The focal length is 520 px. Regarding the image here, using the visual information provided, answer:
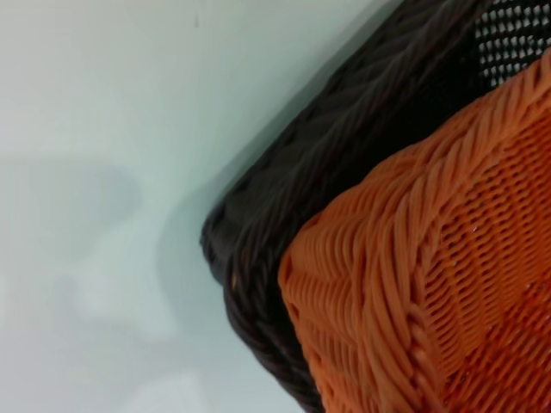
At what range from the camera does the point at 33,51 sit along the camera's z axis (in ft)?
0.735

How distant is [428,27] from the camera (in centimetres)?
23.9

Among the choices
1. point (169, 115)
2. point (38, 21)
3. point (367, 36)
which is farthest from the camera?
point (367, 36)

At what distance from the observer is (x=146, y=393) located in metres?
0.320

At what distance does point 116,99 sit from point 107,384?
16.2 cm

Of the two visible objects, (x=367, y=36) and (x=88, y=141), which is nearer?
(x=88, y=141)

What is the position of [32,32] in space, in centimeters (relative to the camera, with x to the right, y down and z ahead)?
(-10.5, -7.4, 22.2)

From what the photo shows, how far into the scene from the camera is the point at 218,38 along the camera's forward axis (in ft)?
0.900

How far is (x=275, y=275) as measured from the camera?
21.8 cm

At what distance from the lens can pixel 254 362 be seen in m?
0.371

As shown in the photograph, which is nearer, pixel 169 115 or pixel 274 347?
pixel 274 347

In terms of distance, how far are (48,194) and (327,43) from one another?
181mm

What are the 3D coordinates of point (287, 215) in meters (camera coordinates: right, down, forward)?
(0.002, 0.003, 0.216)

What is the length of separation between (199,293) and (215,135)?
0.324 feet

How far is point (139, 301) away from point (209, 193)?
73 millimetres

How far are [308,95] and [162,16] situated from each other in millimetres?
103

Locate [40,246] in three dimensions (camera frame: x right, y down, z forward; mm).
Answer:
(-115, 19, 252)

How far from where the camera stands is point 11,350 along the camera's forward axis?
259 mm

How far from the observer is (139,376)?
1.025 ft

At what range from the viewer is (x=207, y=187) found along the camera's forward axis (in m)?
0.299

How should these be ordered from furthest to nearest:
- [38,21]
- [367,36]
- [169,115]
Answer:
[367,36] → [169,115] → [38,21]

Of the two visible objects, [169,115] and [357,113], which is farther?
[169,115]

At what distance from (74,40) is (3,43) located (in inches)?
1.13
